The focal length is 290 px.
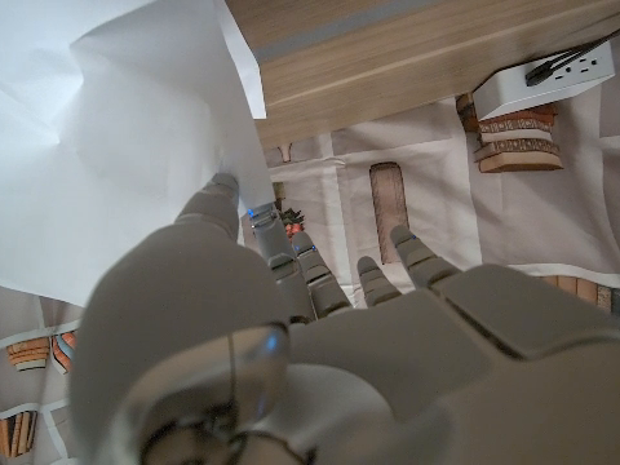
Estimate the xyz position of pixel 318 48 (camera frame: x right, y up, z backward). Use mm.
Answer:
(6, 153, -265)

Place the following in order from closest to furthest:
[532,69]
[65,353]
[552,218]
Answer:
[532,69]
[552,218]
[65,353]

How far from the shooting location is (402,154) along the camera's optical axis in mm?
500

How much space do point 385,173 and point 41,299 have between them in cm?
77.7

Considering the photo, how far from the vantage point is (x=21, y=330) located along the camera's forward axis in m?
0.61

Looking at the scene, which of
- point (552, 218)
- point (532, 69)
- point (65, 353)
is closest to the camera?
point (532, 69)

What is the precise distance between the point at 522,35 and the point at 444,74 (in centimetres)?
8.0

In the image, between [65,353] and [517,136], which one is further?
[65,353]

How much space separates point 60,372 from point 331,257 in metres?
0.66

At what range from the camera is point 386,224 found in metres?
0.51

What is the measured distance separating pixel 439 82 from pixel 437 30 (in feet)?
0.47

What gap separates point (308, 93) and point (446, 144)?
10.42 inches

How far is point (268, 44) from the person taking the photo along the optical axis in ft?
0.79

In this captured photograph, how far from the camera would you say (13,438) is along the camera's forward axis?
62.9 centimetres

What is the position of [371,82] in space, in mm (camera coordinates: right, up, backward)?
(73, 168, -361)

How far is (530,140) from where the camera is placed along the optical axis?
1.552 feet

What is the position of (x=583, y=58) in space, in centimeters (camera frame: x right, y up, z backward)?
(35.3, 20.7, -40.9)

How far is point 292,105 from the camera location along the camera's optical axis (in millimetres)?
365

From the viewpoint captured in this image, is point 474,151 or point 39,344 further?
point 39,344

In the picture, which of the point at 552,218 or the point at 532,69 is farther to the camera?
the point at 552,218

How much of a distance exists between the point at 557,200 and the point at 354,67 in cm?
37.2

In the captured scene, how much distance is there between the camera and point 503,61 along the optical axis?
0.40 m

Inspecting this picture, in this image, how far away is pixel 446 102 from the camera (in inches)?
19.51
